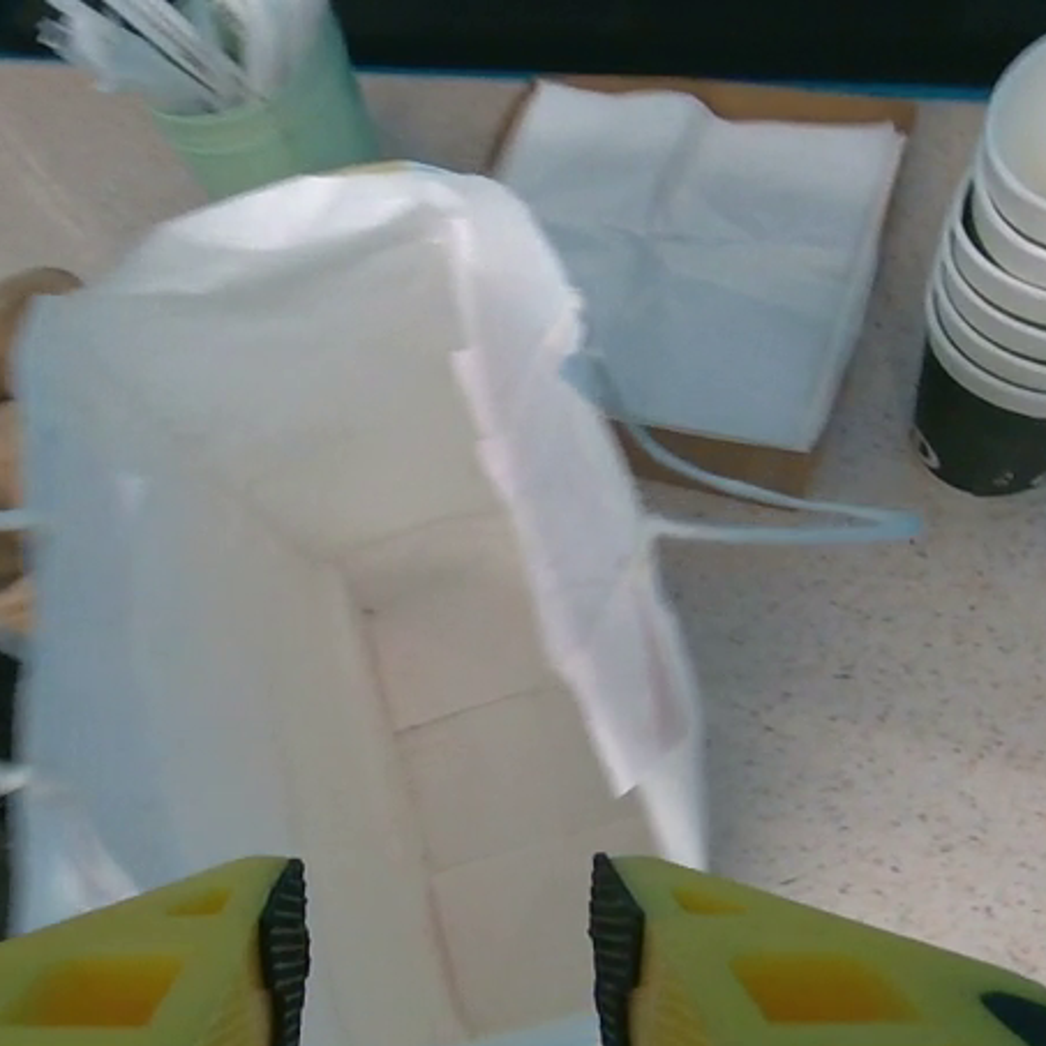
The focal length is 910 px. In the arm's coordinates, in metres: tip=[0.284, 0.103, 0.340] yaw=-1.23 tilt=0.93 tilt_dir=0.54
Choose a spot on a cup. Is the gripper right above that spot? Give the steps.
Cup: at (308, 128)
Where the gripper would land: (637, 967)
Gap right in the picture ≈ -0.116 m
Gap up in the picture ≈ 0.377 m
Picture right, in the arm's axes = (cos(yaw), sin(yaw)) = (cos(-1.23), sin(-1.23)) = (0.334, -0.942)
Picture up, in the arm's axes = (-sin(yaw), cos(yaw)) = (0.942, 0.334)
Move = gap right × picture right + gap up × picture up = -0.116 × (0.334, -0.942) + 0.377 × (0.942, 0.334) = (0.316, 0.235) m
Target = tip + move = (0.284, 0.103) + (0.316, 0.235) = (0.600, 0.338) m
Length of the move = √(0.316² + 0.235²) = 0.394 m
Lined up (within 0.02 m)? 0.394 ≥ 0.02, so no
